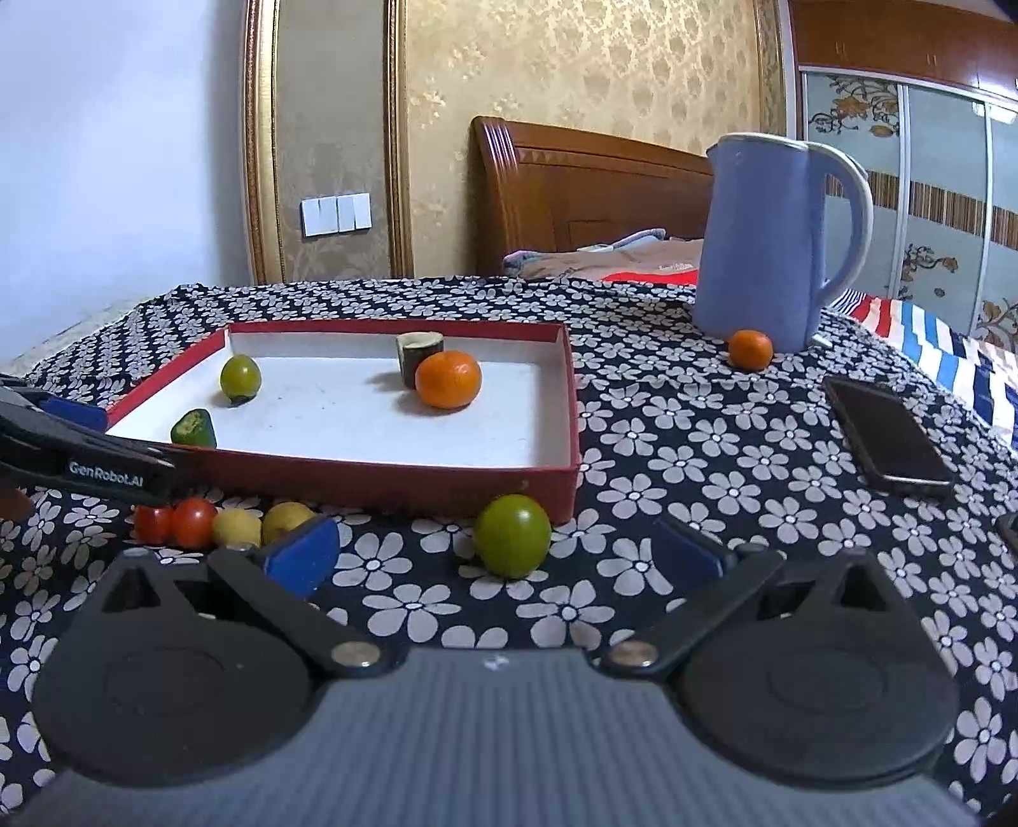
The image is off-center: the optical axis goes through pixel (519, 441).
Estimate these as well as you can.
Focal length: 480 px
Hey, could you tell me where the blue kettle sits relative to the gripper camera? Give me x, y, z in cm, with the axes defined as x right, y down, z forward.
[28.6, -16.6, 40.8]
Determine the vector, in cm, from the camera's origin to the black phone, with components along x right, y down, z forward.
[28.4, 2.6, 25.5]
